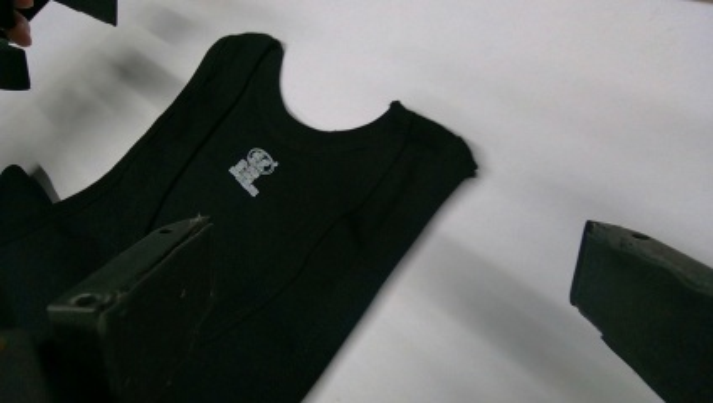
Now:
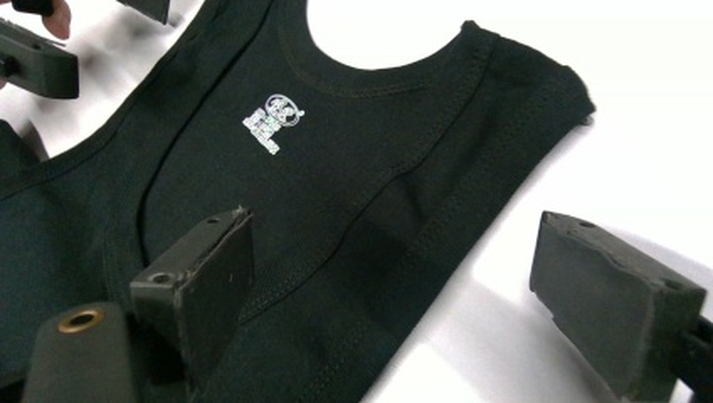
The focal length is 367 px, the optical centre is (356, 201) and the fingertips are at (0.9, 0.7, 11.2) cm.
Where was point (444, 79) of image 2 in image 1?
[379, 142]
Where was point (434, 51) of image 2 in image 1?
[372, 120]
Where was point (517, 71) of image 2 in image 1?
[427, 139]
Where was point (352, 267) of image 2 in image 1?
[312, 282]
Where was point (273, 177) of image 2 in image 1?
[253, 214]
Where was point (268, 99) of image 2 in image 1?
[249, 152]
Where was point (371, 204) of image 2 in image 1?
[326, 235]
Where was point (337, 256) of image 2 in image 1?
[301, 273]
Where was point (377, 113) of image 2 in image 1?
[331, 165]
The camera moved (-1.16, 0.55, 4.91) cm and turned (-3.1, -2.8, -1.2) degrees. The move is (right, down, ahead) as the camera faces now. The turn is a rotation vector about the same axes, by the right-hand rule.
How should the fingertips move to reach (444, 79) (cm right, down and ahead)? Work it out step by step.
Match in image 1: (379, 142)
Lens distortion: small
Corrected for the turn = (379, 142) rotated by (3.1, 2.8, 1.2) degrees = (399, 122)
Disparity in x = 399 - 444 = -45 px
Pixels from centre = 399 - 356 = 43 px
Depth = (focal length × move right - pixels from centre × move ahead) / disparity = (367 × (-1.16) - 43 × 4.91) / (-45) = (-425.72 - 211.13) / (-45) = -636.85 / (-45) = 14.2 cm
Right of the camera = (x - centre x) × depth / focal length = (444 - 356) × 14.2 / 367 = 3.4 cm
Down from the camera = (y - centre y) × depth / focal length = (79 - 201) × 14.2 / 367 = -4.7 cm
From the fingertips = (right, down, depth) - fingertips = (3.4, -4.7, 14.2) - (0.9, 0.7, 11.2) = (2.5, -5.4, 3.0) cm
Would closing now pinch that exact spot? no
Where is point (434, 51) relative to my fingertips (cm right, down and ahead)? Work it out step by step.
Match in image 1: (372, 120)
Lens distortion: small
Corrected for the turn = (372, 120) rotated by (3.1, 2.8, 1.2) degrees = (392, 99)
Disparity in y = 99 - 51 = 48 px
Pixels from centre = 99 - 201 = -102 px
Depth = (focal length × move down - pixels from centre × move ahead) / disparity = (367 × 0.55 - (-102) × 4.91) / 48 = (201.85 - (-500.82)) / 48 = 702.67 / 48 = 14.6 cm
Right of the camera = (x - centre x) × depth / focal length = (434 - 356) × 14.6 / 367 = 3.1 cm
Down from the camera = (y - centre y) × depth / focal length = (51 - 201) × 14.6 / 367 = -6.0 cm
From the fingertips = (right, down, depth) - fingertips = (3.1, -6.0, 14.6) - (0.9, 0.7, 11.2) = (2.2, -6.7, 3.4) cm
Would closing now pinch that exact spot? no
